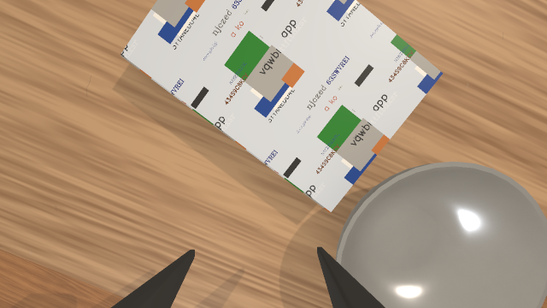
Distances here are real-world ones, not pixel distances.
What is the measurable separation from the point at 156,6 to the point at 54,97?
113 millimetres

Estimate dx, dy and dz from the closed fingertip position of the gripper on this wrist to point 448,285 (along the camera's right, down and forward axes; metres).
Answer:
(0.151, 0.052, 0.069)

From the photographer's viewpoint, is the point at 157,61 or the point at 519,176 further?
the point at 519,176

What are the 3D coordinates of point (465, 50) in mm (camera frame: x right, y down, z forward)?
(149, -80, 213)

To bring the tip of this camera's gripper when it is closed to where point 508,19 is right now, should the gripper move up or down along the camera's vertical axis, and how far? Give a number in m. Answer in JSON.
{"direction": "up", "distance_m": 0.157}

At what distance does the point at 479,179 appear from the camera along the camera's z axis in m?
0.186

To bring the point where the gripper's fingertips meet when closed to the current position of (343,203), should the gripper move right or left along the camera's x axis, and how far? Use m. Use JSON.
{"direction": "right", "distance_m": 0.068}

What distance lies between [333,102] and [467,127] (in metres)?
0.121

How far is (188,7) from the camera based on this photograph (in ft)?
0.576

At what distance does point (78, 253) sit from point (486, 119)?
35.0 cm

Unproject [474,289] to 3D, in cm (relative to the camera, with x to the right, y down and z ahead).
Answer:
(15.5, 10.4, 21.2)

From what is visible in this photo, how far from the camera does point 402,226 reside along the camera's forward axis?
225 millimetres

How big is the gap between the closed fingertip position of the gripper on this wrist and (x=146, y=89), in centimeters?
15.0

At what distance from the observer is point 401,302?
0.220m

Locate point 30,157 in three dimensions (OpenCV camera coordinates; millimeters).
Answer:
(-193, 3, 218)

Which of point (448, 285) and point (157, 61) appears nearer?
point (157, 61)

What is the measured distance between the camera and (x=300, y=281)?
23.3 cm

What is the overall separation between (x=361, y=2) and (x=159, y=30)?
14.7 centimetres

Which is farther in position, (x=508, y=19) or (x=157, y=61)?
(x=508, y=19)

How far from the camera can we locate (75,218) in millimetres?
224

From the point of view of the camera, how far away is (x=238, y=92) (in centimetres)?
18.2

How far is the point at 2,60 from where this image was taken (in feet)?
0.685

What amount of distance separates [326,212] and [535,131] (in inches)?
7.09

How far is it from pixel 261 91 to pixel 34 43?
0.179 meters

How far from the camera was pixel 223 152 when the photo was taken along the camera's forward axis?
219 millimetres
